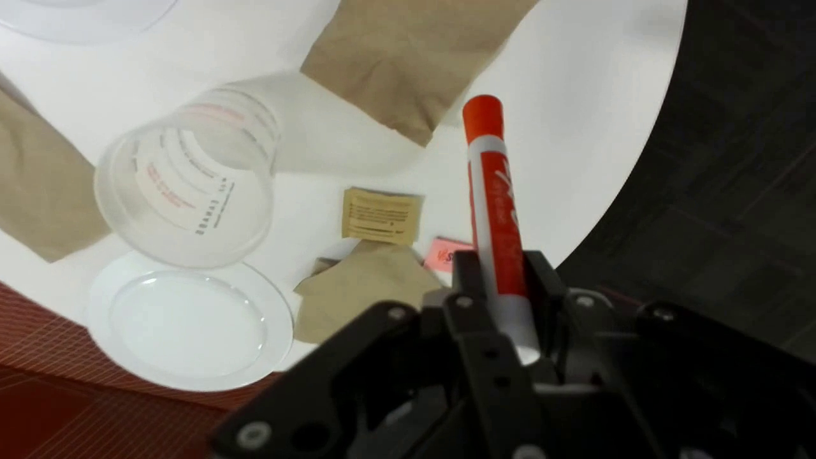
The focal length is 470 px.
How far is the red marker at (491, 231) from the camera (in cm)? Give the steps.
Real size ≈ 1.6 cm
Edge pixels: (473, 234), (518, 227)
Apparent size = √((518 - 473)² + (234 - 227)²) = 46 px
Depth = focal length × real size / apparent size = 470 × 1.6 / 46 = 16.3 cm
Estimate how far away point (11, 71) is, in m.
0.31
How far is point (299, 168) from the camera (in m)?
0.37
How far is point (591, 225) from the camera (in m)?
0.42
